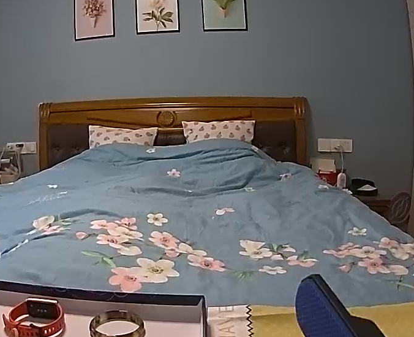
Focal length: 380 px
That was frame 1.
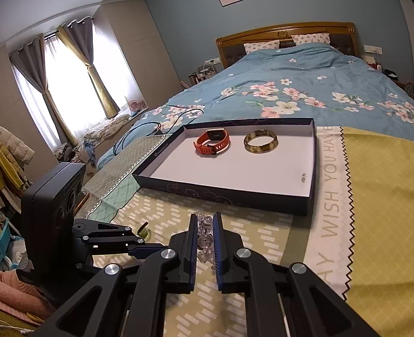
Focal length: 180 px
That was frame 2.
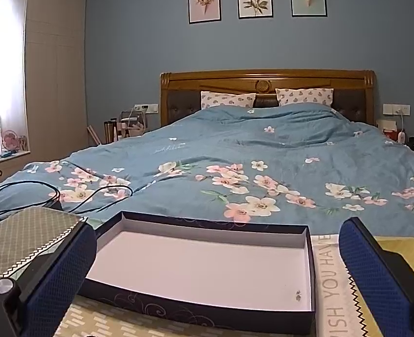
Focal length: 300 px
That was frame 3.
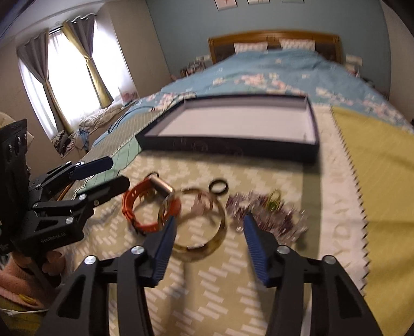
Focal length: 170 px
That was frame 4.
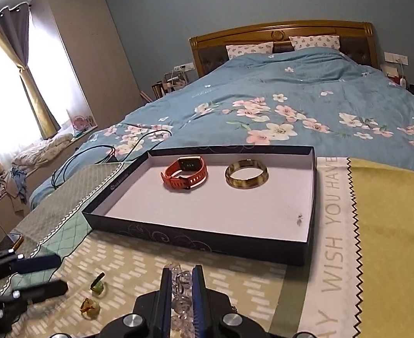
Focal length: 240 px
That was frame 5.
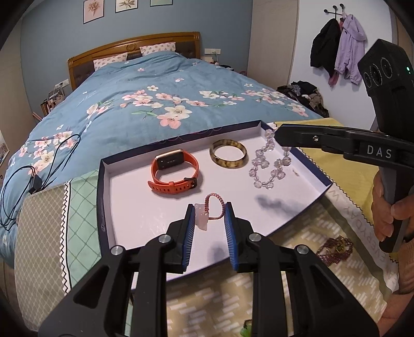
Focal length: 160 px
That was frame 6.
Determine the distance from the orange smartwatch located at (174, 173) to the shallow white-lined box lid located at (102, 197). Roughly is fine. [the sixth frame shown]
about 11 centimetres
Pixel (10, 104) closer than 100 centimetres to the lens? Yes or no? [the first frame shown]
no
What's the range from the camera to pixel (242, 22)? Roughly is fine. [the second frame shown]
about 171 centimetres
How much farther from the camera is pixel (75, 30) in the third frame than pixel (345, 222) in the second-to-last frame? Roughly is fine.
242 centimetres
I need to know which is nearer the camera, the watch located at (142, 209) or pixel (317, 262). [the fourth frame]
pixel (317, 262)
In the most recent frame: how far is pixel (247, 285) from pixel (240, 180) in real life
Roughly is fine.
about 14 centimetres
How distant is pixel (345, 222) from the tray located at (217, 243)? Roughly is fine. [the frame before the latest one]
about 15 centimetres
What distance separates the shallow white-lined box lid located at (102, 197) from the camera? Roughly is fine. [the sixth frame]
about 17 centimetres
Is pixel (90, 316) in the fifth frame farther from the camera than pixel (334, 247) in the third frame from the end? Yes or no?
yes
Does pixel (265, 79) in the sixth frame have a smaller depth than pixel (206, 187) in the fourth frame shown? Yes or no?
no
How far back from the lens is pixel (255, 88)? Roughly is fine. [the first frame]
about 245 centimetres
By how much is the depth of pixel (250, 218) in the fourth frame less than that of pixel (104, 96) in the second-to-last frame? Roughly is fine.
239 centimetres
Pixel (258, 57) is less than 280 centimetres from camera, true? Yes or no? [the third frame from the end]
yes
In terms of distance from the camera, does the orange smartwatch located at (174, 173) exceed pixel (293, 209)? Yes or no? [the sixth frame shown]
yes
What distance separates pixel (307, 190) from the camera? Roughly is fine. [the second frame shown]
about 20 centimetres
